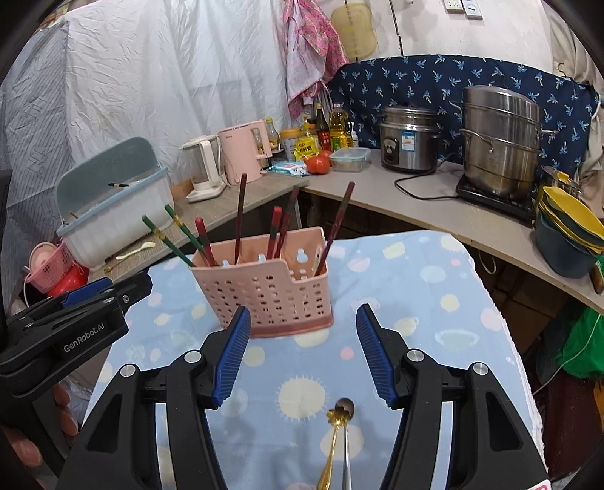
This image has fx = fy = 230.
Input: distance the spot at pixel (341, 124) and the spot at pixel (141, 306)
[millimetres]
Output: 1041 mm
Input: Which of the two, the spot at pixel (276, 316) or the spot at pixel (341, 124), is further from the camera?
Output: the spot at pixel (341, 124)
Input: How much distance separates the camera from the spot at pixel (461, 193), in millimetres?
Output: 571 mm
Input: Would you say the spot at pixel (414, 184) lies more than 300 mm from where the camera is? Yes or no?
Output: yes
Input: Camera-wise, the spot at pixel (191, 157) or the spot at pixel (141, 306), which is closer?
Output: the spot at pixel (141, 306)
